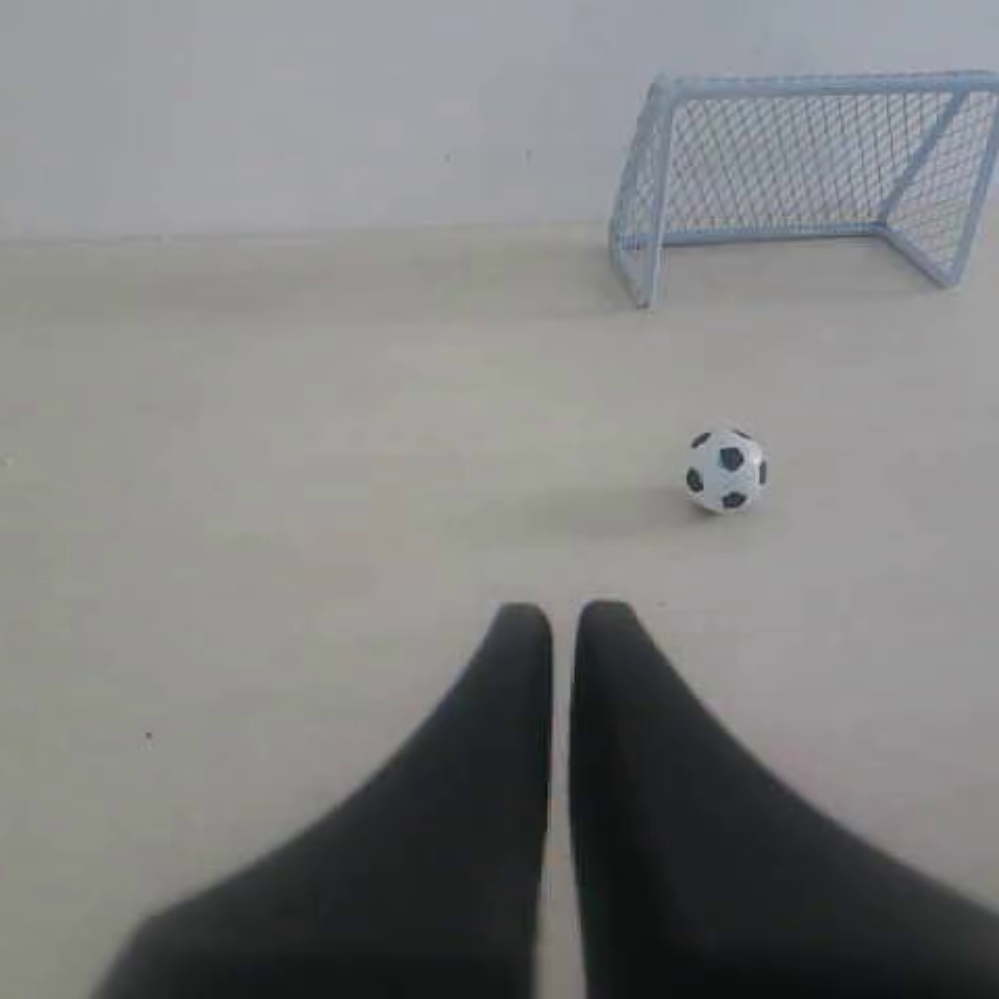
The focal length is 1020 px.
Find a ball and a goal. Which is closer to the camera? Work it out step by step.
Ball: at (727, 469), depth ≈ 41.0 cm
Goal: at (810, 175), depth ≈ 66.8 cm
Comparison: 41.0 < 66.8
Answer: ball
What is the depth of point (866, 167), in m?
0.67
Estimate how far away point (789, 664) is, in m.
0.36
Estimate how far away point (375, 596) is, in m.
0.39
